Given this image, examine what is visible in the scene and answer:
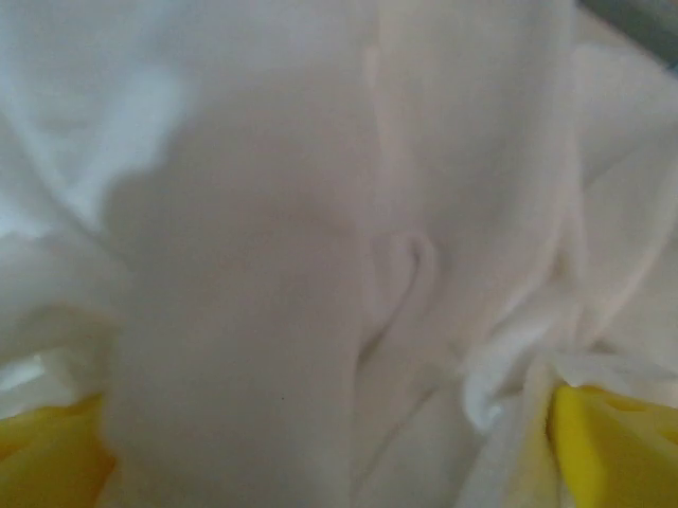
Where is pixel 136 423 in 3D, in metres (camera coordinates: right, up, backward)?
(-0.044, -0.037, -0.089)

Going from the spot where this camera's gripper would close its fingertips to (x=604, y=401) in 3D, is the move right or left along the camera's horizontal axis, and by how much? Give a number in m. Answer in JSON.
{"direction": "right", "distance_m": 0.050}

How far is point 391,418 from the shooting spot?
11.2 cm

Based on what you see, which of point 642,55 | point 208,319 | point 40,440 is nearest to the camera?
point 40,440

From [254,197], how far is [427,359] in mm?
66

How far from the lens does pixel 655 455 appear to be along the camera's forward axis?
63 millimetres

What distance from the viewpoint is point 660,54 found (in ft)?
0.524

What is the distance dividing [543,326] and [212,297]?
9.5 centimetres

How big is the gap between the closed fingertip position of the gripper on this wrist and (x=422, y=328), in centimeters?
3.5

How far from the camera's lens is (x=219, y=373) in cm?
9.8

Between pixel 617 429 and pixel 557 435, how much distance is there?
0.021 meters

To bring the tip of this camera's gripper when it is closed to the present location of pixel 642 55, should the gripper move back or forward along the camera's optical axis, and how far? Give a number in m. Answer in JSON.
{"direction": "forward", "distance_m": 0.070}

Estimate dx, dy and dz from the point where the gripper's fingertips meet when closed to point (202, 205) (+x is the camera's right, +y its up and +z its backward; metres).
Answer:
(-0.040, 0.048, -0.023)

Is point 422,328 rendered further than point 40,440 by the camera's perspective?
Yes

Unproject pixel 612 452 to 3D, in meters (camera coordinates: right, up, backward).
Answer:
(0.048, -0.035, -0.072)

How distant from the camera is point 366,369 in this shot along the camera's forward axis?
0.114 m

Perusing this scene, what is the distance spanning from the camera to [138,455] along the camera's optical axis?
0.088m

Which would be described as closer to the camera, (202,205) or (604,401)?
(604,401)

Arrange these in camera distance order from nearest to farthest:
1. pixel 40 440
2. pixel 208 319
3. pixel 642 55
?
pixel 40 440
pixel 208 319
pixel 642 55

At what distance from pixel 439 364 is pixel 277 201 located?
65mm

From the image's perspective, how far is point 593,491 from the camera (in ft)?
0.256

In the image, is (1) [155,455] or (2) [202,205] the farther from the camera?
(2) [202,205]

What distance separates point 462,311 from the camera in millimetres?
119

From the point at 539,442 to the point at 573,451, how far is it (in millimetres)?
12

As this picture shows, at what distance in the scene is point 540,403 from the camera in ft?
0.321

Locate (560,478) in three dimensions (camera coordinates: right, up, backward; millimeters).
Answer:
(51, -52, -94)

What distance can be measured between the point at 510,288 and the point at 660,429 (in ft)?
0.188
